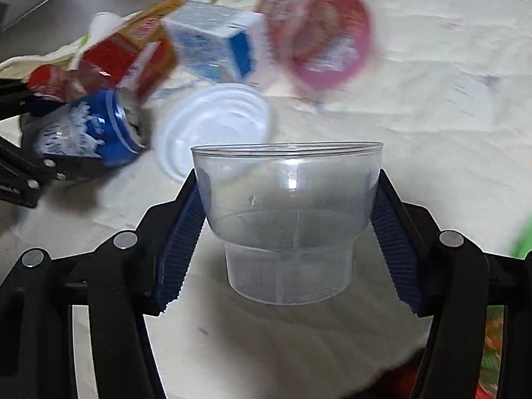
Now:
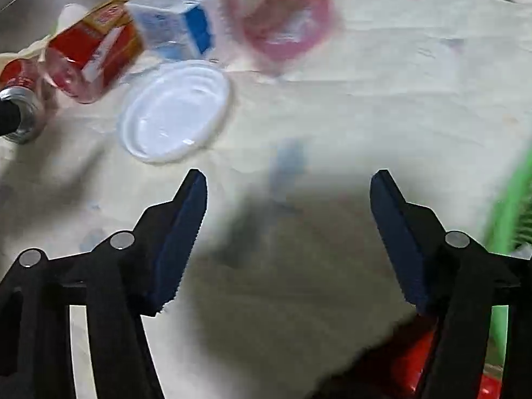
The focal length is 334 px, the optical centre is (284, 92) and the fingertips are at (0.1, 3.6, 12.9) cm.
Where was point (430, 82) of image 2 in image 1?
[465, 121]
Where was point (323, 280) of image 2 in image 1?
[359, 310]
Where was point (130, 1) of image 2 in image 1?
[168, 17]
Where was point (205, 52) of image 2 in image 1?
[246, 76]
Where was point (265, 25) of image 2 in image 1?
[305, 51]
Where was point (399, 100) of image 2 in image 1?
[435, 137]
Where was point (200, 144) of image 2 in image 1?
[240, 170]
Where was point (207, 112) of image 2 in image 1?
[247, 138]
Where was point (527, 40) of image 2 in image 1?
out of view
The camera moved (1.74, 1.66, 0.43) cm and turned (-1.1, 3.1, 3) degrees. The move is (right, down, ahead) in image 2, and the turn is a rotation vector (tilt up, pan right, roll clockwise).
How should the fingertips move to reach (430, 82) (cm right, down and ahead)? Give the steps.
In image 1: (465, 121)
Lens distortion: too large to triangulate
Depth ≈ 21.4 cm
Right of the camera ≈ 10.0 cm
Down from the camera ≈ -0.6 cm
Offset = (right, down, depth) - fingertips = (10.0, -0.6, 21.4) - (0.1, 3.6, 12.9) = (9.9, -4.2, 8.5) cm
Between the fingers? no
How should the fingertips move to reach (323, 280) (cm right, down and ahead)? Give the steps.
In image 1: (359, 310)
Lens distortion: too large to triangulate
Depth ≈ 14.1 cm
Right of the camera ≈ 1.9 cm
Down from the camera ≈ 9.0 cm
Offset = (right, down, depth) - fingertips = (1.9, 9.0, 14.1) - (0.1, 3.6, 12.9) = (1.8, 5.4, 1.2) cm
Between the fingers? no
